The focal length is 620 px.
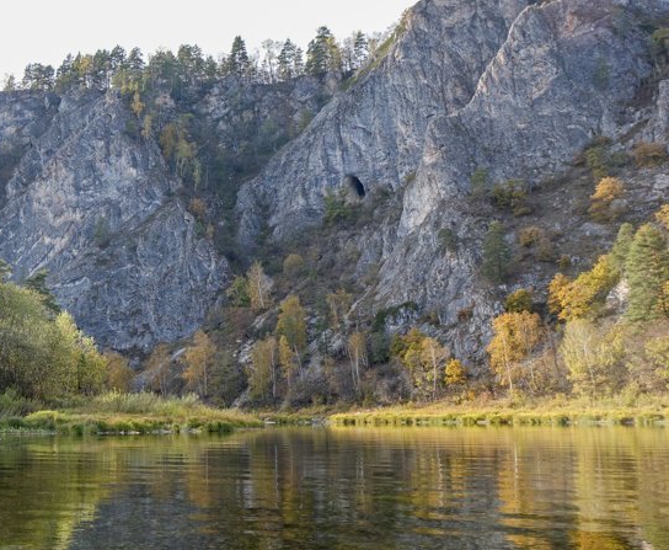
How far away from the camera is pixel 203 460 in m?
20.5

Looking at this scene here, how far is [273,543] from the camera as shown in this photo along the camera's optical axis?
7.70 metres

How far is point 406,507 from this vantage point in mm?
10814

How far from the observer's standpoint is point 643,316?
73326 millimetres

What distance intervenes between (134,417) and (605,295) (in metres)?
65.2

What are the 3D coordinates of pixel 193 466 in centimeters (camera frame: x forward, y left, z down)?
(1804, 428, 585)

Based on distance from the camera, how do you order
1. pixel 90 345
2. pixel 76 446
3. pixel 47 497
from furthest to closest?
pixel 90 345 > pixel 76 446 > pixel 47 497

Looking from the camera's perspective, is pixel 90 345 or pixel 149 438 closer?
pixel 149 438

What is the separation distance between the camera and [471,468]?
59.7ft

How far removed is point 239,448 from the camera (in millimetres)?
27674

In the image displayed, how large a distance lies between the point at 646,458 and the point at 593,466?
11.5 ft

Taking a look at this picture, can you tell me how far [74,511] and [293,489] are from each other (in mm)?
5126

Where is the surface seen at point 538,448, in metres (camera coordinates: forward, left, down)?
(26.15, -8.46, 7.31)

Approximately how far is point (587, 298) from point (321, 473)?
73311 mm

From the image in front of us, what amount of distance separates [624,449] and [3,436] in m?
29.3

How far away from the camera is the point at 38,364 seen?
1681 inches

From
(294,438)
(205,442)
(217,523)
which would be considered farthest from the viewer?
(294,438)

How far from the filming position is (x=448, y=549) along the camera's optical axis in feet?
24.4

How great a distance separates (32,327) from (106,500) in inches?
1545

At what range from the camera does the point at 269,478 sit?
1559 centimetres

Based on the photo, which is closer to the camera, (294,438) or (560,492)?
(560,492)

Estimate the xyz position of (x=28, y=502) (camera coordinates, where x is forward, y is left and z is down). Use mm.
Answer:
(10504, 5575, 4153)

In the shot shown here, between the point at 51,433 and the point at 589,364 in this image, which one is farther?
the point at 589,364
